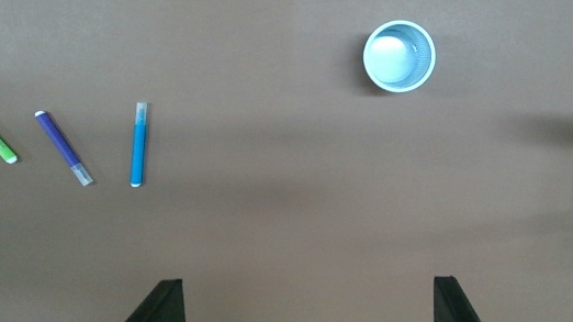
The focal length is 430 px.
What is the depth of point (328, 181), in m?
0.658
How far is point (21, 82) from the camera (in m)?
0.649
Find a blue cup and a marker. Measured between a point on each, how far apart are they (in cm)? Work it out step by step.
Blue cup: at (399, 51), depth ≈ 61.9 cm
Marker: at (43, 118), depth ≈ 64.5 cm
Offset in the image plane ≈ 54.9 cm
Depth offset = 64.5 - 61.9 = 2.6 cm
Straight-line distance = √(offset in the image plane² + depth offset²) = √(54.9² + 2.6²) = 55.0 cm
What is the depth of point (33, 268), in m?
0.695
